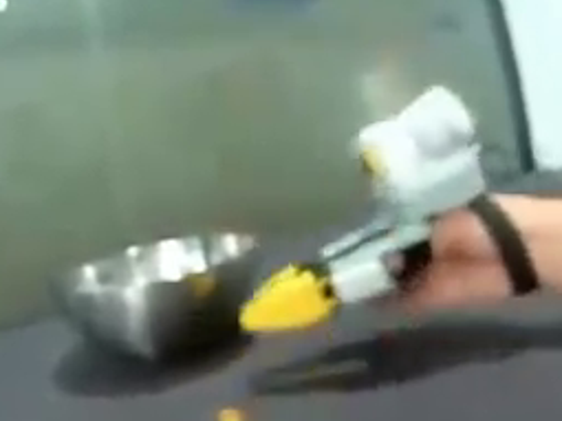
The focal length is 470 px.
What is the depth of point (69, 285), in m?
0.434
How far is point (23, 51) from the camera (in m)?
0.647
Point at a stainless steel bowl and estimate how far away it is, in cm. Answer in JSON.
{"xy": [157, 303], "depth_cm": 34.7}
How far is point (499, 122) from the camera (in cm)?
128.3
